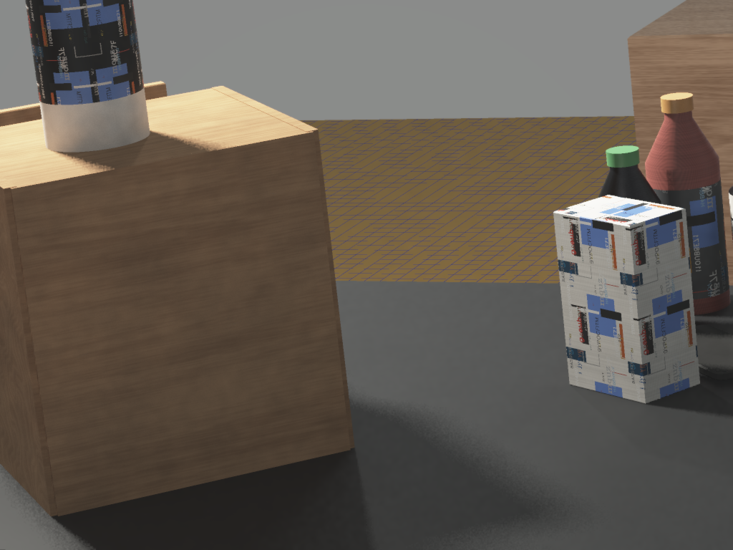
(1) Can you tell if the spot at <45, 397> is more than 4 m away from the camera?
[A] Yes
[B] No
Solution: B
(2) distance the box at <627, 298> and the spot at <666, 351>
[A] 0.03 m
[B] 0.12 m
[C] 0.06 m
[D] 0.02 m
Solution: C
(3) Report the depth value at the bottle at <694, 190>.
[A] 1.41 m
[B] 2.73 m
Solution: B
(4) What is the distance between the camera and the spot at <694, 174>?
[A] 5.02 m
[B] 2.73 m
[C] 9.23 m
Solution: B
(5) Taking depth into account, what's the distance between the bottle at <694, 190> and the spot at <676, 362>?
[A] 0.25 m
[B] 0.53 m
Solution: A
(6) Can you tell how far the box at <627, 298> is from the camera?
[A] 1.55 m
[B] 0.59 m
[C] 0.96 m
[D] 2.51 m
Solution: D
(7) Distance from camera to the spot at <676, 362>: does it exceed 3 m?
[A] No
[B] Yes
Solution: A
(8) Please report the distance between the lens and the spot at <666, 351>.
[A] 2.53 m
[B] 5.17 m
Solution: A
